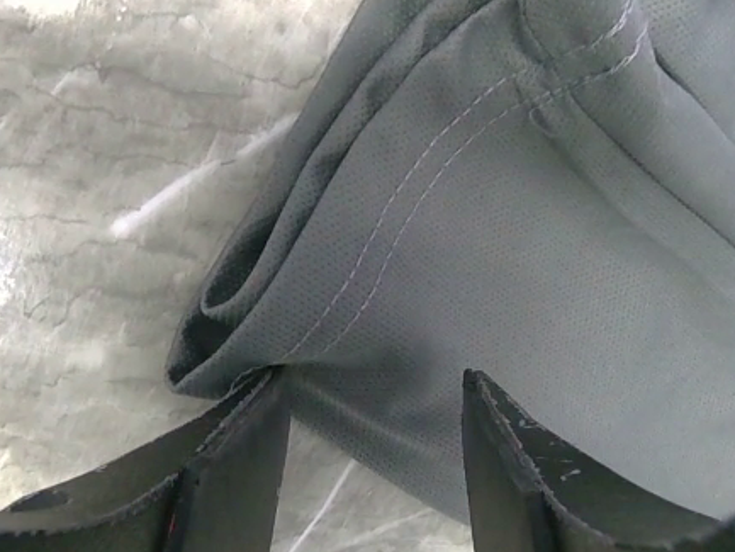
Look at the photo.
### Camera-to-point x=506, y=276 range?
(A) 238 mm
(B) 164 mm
(B) 164 mm

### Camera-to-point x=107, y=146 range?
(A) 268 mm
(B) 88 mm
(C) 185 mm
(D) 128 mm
(D) 128 mm

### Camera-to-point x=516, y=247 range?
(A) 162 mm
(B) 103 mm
(A) 162 mm

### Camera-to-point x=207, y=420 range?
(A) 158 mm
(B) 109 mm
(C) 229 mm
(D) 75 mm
(B) 109 mm

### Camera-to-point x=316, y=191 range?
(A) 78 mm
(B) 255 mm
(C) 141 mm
(C) 141 mm

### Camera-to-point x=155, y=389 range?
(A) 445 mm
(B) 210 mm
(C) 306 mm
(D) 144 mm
(D) 144 mm

